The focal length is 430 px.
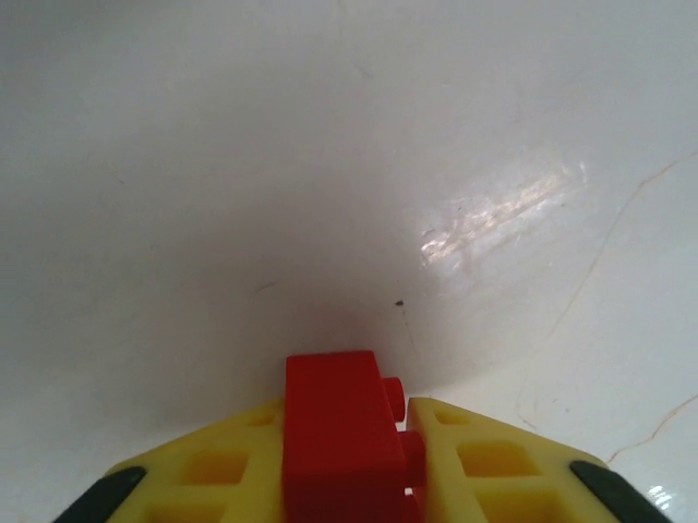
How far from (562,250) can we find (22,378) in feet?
0.386

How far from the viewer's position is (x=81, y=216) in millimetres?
78

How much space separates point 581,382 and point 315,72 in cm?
9.8

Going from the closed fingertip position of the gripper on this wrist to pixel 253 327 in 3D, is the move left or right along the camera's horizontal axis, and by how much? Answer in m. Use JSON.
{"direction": "left", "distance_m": 0.022}

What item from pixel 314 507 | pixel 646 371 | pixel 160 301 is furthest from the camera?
pixel 646 371

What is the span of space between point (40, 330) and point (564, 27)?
11.6cm

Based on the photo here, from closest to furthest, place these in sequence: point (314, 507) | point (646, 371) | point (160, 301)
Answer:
point (314, 507), point (160, 301), point (646, 371)

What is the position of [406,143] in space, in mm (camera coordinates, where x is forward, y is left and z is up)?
(81, -11, 22)

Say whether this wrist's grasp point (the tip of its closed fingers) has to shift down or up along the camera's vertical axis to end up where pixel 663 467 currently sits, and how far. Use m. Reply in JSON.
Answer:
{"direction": "down", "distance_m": 0.026}

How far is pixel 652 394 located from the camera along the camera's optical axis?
0.114 m

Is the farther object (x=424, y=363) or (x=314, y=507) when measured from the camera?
(x=424, y=363)

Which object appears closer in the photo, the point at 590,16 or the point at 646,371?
the point at 590,16

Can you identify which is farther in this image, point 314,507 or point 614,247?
point 614,247

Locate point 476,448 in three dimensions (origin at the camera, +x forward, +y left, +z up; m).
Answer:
(0.070, -0.021, -0.031)

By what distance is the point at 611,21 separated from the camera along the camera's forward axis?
7.8cm

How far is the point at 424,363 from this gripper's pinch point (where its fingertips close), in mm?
20

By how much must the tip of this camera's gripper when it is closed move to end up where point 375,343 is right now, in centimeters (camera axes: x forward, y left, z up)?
(0.3, -0.4, 1.6)

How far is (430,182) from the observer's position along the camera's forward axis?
0.277ft

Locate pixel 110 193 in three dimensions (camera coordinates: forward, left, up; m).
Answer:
(0.077, 0.043, 0.012)

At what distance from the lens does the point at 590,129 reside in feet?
0.278

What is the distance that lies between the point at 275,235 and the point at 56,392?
2.29 inches

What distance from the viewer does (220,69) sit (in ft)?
0.237

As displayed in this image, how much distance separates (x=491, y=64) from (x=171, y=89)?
57 mm

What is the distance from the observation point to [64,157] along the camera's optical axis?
0.243 feet

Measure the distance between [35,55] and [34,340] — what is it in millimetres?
54

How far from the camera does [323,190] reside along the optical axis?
0.082 m

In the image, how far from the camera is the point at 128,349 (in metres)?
0.089
